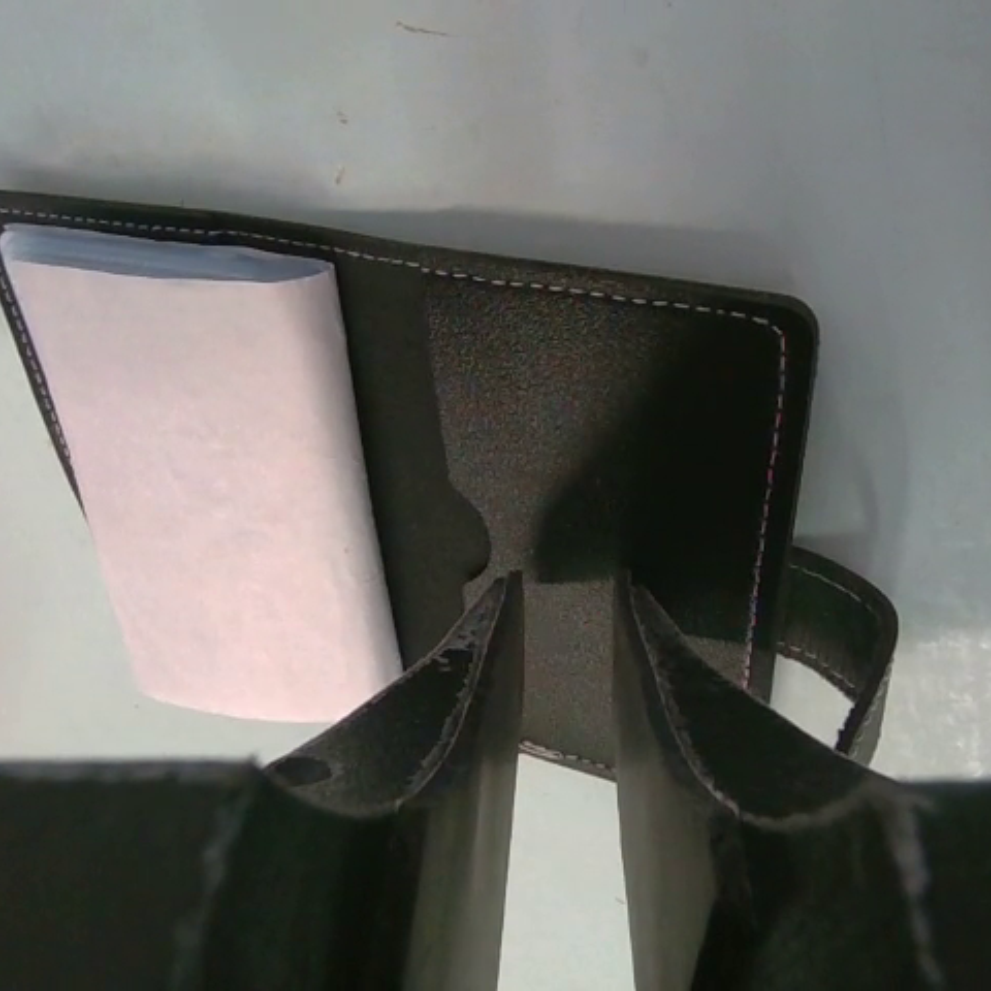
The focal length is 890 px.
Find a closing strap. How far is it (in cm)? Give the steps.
Location: (839, 614)
Edges: (777, 645), (889, 664)
Apparent size = √((889 - 777)² + (664 - 645)²) = 114 px
Actual size ≈ 1.8 cm
Depth = focal length × actual size / apparent size = 890 × 1.8 / 114 = 14.1 cm
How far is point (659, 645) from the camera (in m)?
0.110
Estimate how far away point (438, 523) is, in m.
0.159
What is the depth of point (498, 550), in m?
0.157
